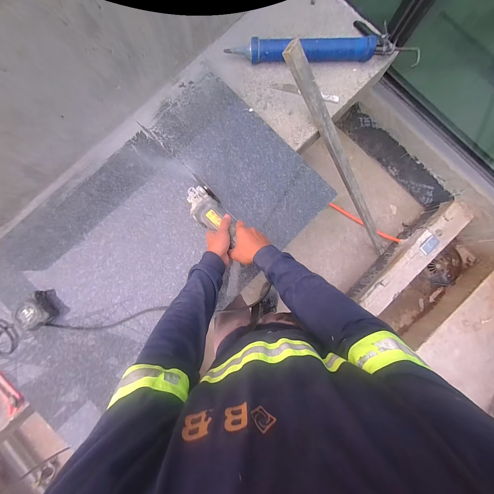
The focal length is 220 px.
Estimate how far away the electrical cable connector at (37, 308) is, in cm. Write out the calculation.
Edge pixels: (18, 323), (58, 297)
Real span ~ 12.8 cm
Apparent span = sqrt((58 - 18)**2 + (323 - 297)**2) = 48 px
Distance from the camera = focal length * real span / apparent span = 220 * 12.8 / 48 = 58.7 cm
